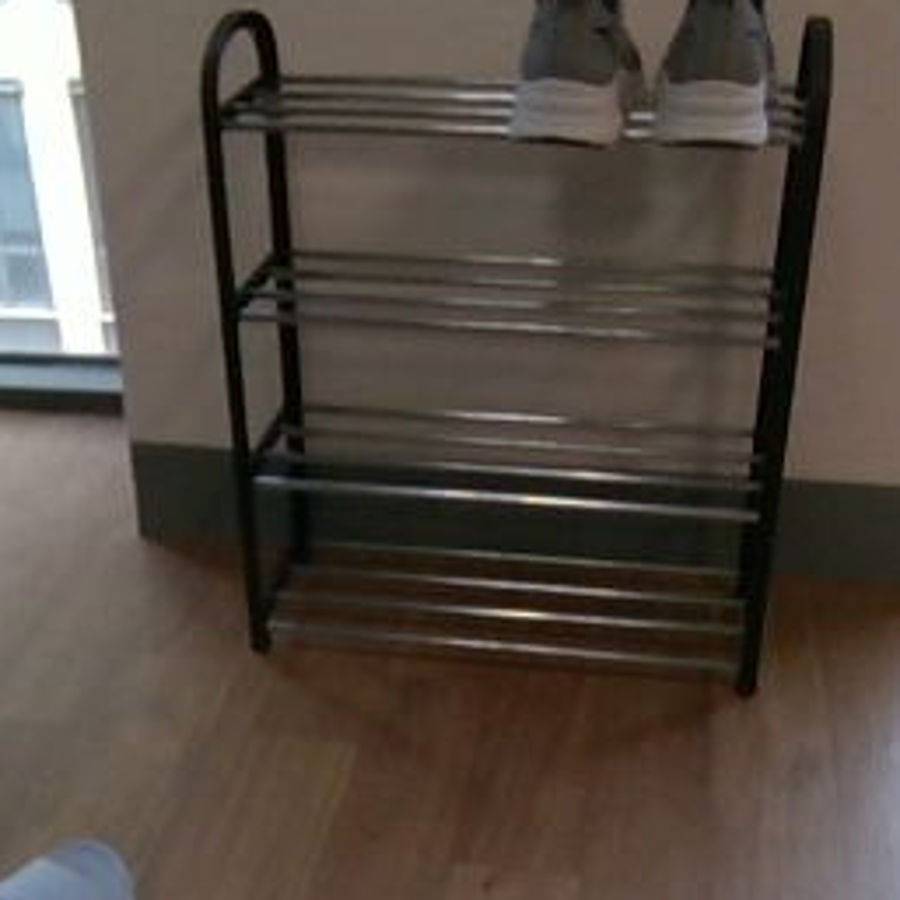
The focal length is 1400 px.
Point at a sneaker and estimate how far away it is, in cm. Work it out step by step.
Location: (583, 68)
Endpoints: (527, 47), (639, 61)
Size in the image = sqrt((639 - 527)^2 + (61 - 47)^2) = 113 px
Physical size: about 8.3 cm
Distance from the camera = focal length * physical size / size in the image = 1400 * 8.3 / 113 = 102.8 cm
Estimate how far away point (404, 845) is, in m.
1.032
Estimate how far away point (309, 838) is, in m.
1.040
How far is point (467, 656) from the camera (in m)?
1.246
